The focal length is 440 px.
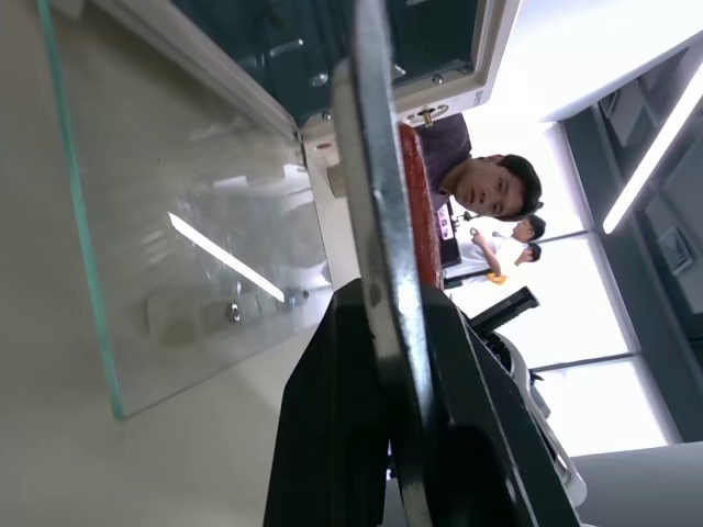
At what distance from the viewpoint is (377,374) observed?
0.207 feet

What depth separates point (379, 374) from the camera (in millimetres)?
63

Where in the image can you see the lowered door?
(165,253)

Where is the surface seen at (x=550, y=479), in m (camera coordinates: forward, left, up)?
(0.057, -0.027, -0.029)

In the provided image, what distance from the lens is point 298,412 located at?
0.206 ft

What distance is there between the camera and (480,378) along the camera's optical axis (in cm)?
6.5

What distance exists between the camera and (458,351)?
0.222 feet

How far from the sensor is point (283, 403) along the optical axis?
65 millimetres

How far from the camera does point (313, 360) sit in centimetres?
6.9

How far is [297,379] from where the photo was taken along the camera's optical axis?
0.067 meters

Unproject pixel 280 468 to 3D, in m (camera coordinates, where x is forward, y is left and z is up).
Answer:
(0.058, 0.010, -0.028)
